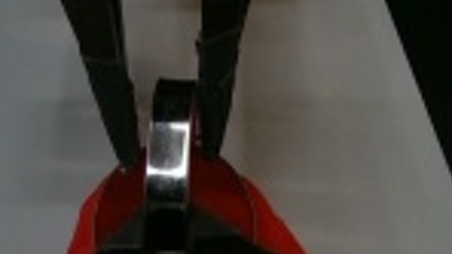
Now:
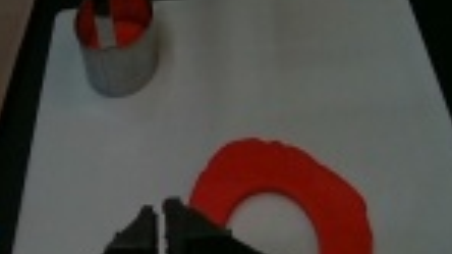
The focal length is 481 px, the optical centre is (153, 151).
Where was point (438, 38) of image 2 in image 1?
[420, 52]
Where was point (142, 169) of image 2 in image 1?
[49, 169]
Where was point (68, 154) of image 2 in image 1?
out of view
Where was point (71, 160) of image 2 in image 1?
out of view
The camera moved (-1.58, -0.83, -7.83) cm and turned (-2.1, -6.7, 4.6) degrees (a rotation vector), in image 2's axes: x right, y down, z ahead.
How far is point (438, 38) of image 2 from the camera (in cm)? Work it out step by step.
Same point in image 1: (420, 52)
Lens distortion: small, but non-square pixels can throw off triangulation
Depth by eye: about 35.1 cm
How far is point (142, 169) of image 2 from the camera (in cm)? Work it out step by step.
Same point in image 1: (49, 169)
Lens distortion: small
With the camera's turn undone = (49, 169) rotated by (2.1, 6.7, -4.6) degrees = (108, 157)
Parallax in x = 108 - 142 = -34 px
Pixels from centre = 108 - 153 = -45 px
Depth = (focal length * move right - pixels from centre * move ahead) / parallax = (481 * (-1.58) - (-45) * (-7.83)) / (-34) = (-759.98 - 352.35) / (-34) = -1112.33 / (-34) = 32.7 cm
